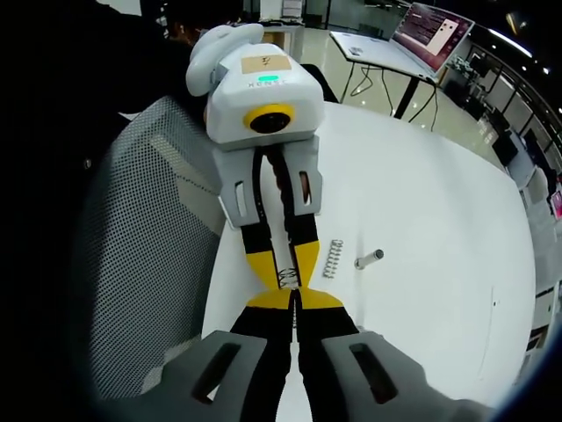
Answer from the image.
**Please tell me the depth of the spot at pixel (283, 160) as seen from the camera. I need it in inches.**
5.7 in

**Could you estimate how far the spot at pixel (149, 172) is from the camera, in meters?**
0.158 m

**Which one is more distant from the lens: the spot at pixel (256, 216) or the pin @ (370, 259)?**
the pin @ (370, 259)

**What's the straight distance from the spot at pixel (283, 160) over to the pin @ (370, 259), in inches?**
5.7 in

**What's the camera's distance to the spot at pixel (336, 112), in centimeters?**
38.6 cm

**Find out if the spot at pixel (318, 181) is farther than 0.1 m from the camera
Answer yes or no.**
yes

